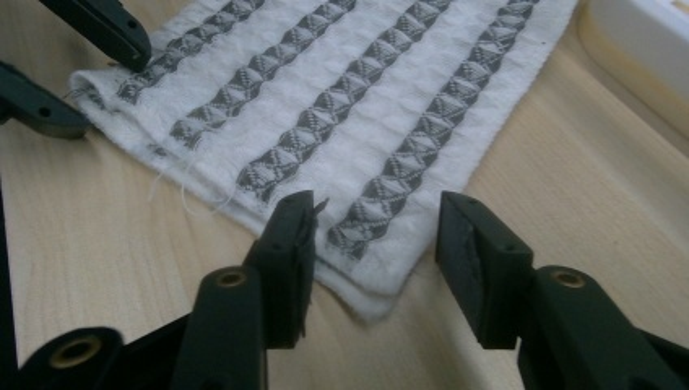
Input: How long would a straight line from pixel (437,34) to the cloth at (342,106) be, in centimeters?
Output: about 5.5 cm
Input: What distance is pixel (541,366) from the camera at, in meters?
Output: about 0.062 m
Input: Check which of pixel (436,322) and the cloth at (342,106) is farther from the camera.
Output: the cloth at (342,106)
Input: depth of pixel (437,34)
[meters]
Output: about 0.149 m
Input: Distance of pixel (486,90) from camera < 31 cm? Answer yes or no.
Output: yes
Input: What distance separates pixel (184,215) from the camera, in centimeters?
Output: about 11.9 cm
